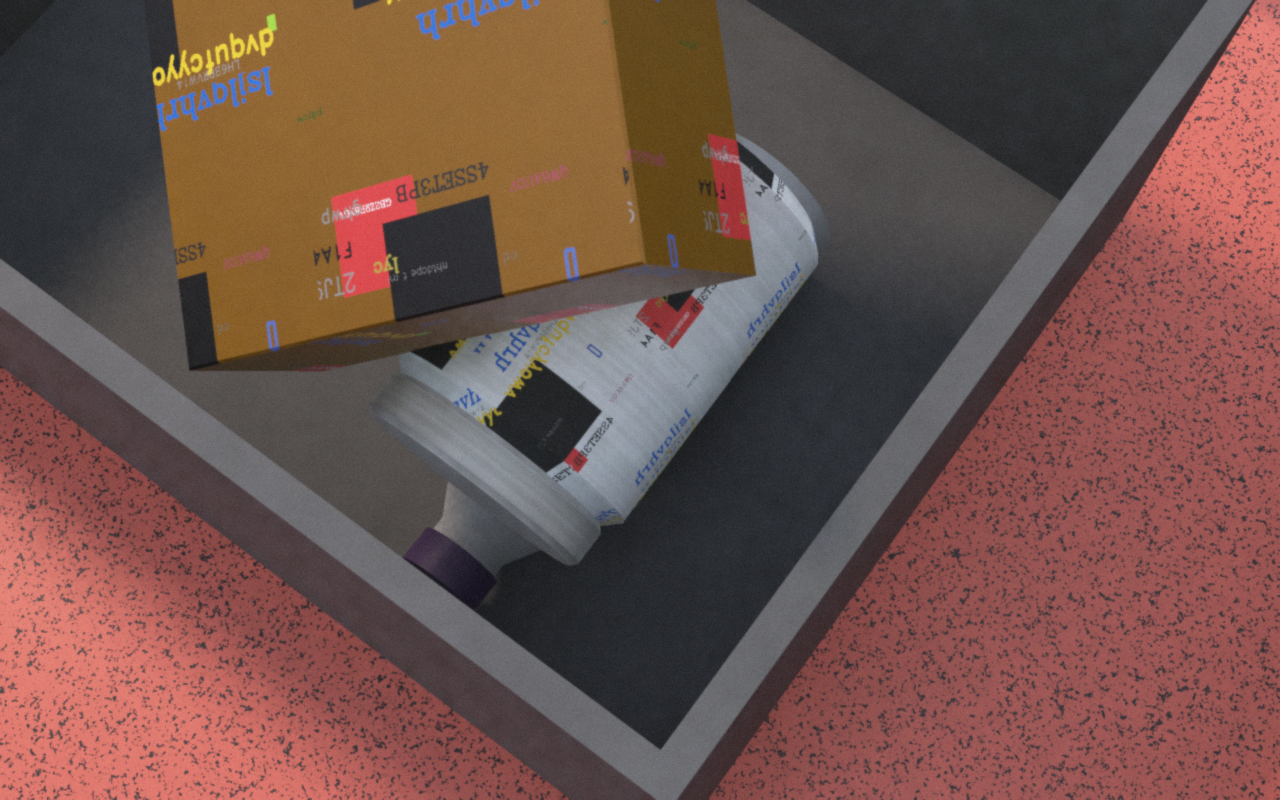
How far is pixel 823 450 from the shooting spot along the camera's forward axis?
65.1 centimetres

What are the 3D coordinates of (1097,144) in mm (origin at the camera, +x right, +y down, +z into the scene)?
(163, -91, 638)

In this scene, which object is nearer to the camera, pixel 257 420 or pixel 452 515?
pixel 452 515

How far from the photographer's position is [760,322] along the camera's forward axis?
0.531m

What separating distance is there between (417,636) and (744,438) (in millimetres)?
193

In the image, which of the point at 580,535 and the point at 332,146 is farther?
the point at 580,535

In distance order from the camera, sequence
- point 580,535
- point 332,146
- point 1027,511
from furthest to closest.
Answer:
point 1027,511
point 580,535
point 332,146

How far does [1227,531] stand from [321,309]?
0.351 metres

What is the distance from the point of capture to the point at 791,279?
1.749 feet

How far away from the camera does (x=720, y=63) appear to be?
0.462 metres

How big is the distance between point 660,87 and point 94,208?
0.327 meters

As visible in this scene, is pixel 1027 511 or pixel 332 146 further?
pixel 1027 511

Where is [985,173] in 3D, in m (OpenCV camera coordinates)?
(0.132, -0.087, 0.688)

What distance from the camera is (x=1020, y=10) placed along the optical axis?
60.2 centimetres

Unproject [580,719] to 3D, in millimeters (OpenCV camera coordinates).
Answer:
(-15, 80, 452)

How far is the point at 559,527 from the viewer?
50.9cm

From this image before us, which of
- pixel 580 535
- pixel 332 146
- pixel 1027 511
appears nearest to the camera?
pixel 332 146

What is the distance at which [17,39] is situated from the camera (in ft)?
2.314

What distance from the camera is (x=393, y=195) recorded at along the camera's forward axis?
45.2 centimetres

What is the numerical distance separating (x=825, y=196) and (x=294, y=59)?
269mm

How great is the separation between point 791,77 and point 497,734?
0.282m

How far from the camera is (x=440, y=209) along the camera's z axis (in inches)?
17.48
